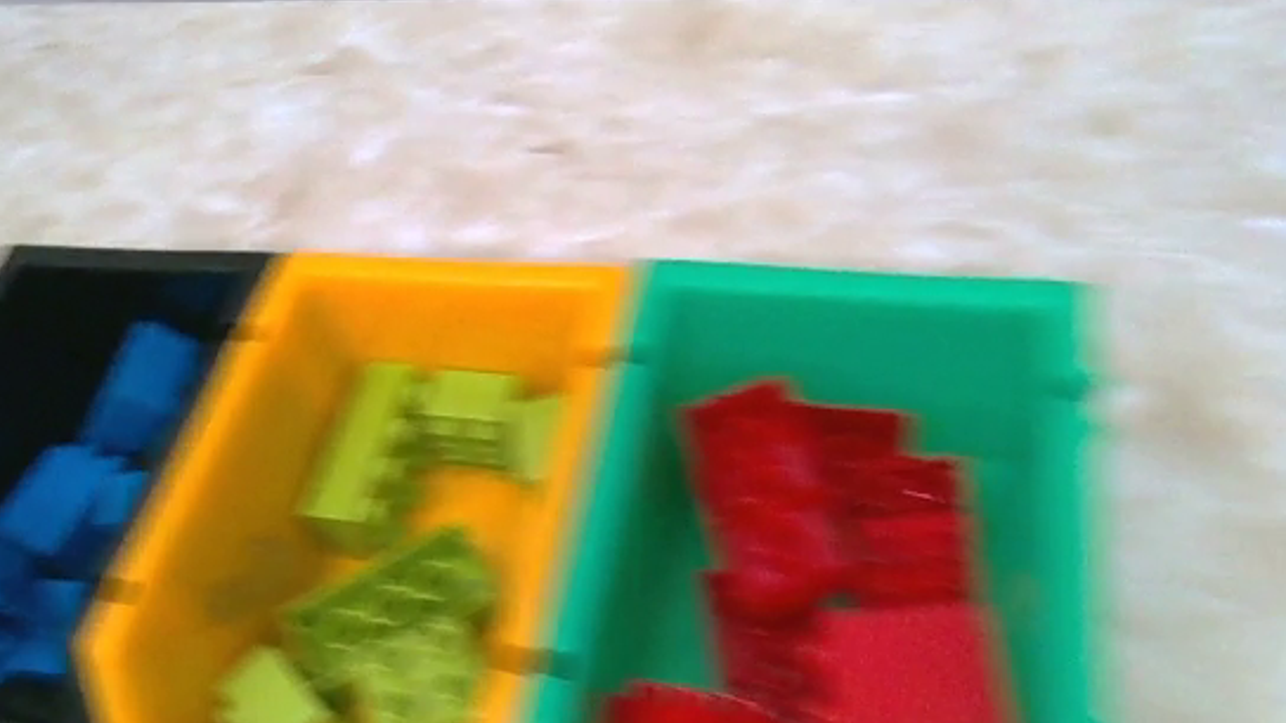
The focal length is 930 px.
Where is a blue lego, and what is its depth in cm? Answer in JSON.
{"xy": [152, 376], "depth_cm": 32.8}
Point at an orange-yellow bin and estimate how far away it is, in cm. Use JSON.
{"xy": [221, 554], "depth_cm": 27.7}
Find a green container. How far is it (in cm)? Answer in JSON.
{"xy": [982, 355], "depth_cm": 25.1}
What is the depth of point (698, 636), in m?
0.290
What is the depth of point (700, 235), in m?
0.380
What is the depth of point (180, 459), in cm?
26.9
